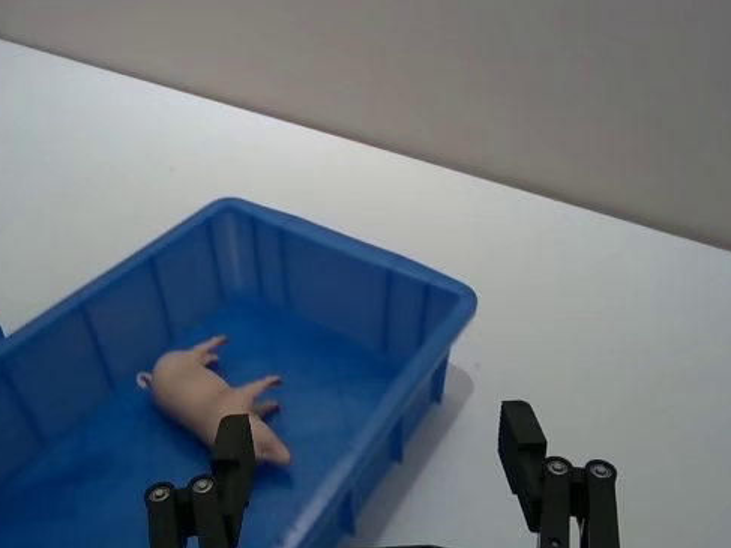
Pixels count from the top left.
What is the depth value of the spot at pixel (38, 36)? 76.7cm
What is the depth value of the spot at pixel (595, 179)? 49.4cm
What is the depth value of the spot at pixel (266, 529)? 27.3cm
